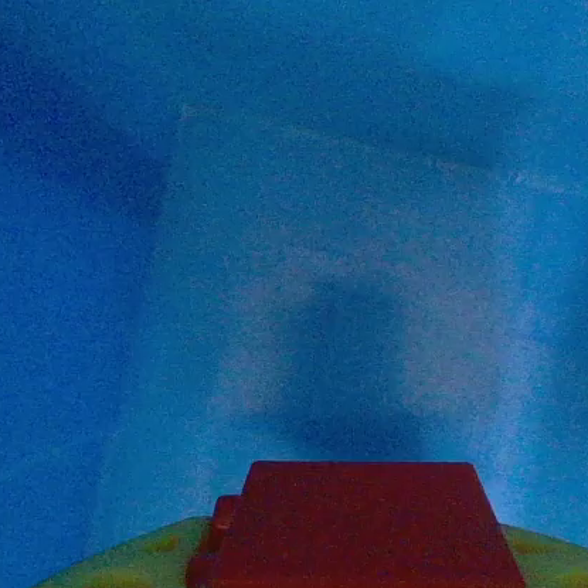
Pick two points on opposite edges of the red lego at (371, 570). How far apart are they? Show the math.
Real size ≈ 4.3 cm
Edges: (187, 570), (519, 570)
Size in the image = 519 − 187 = 332 px
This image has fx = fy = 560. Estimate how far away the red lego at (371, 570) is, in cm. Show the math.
Distance from the camera = focal length × real size ÷ size in the image = 560 × 4.3 ÷ 332 = 7.3 cm
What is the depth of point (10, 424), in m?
0.095
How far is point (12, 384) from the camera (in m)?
0.093
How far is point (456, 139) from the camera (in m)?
0.111
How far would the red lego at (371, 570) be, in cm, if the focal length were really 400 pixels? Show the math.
Distance from the camera = focal length × real size ÷ size in the image = 400 × 4.3 ÷ 332 = 5.2 cm
